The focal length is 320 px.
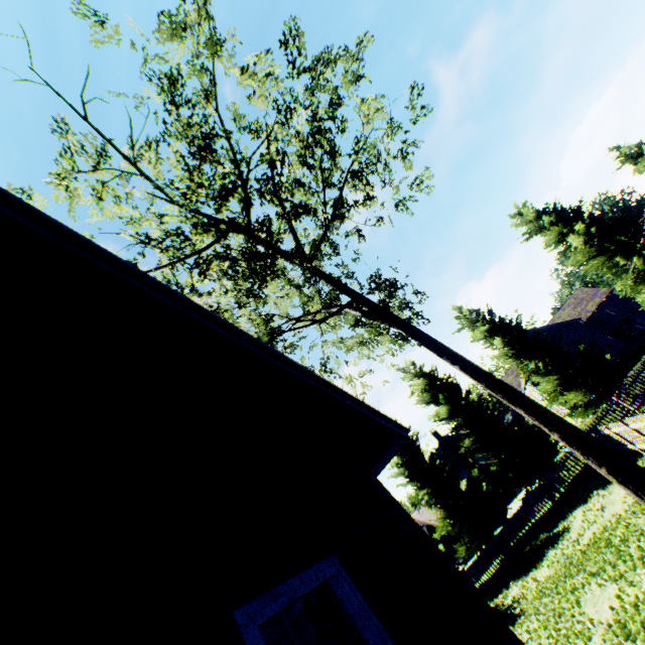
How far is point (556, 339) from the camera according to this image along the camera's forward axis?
4238cm

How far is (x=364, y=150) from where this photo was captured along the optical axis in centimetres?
1295

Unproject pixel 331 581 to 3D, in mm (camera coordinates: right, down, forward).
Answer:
(59, 1789, 2232)

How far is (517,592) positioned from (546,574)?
2179mm

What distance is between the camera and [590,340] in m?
40.6

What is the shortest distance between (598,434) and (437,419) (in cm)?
959

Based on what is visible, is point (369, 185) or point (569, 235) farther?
point (569, 235)

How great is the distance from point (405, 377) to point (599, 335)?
105ft

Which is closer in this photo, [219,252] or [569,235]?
[219,252]

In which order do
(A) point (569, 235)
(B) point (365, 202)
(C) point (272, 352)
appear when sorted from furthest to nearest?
1. (A) point (569, 235)
2. (B) point (365, 202)
3. (C) point (272, 352)

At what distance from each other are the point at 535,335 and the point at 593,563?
17072 mm

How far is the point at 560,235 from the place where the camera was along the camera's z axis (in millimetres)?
24406

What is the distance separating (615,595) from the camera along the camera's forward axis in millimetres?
6918

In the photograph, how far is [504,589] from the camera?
1458 cm

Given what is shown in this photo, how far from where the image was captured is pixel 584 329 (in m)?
41.3

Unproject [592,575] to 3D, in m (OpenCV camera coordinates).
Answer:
(7.07, 6.64, 8.45)

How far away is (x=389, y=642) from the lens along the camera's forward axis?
1977 millimetres

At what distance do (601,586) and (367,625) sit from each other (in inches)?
386

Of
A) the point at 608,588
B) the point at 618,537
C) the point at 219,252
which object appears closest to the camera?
the point at 608,588

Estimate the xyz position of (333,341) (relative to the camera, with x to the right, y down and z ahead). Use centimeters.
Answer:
(68, 119, 2064)

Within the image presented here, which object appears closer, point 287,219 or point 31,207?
point 31,207

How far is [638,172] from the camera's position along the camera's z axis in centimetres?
2422

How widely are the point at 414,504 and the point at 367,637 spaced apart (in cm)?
2330
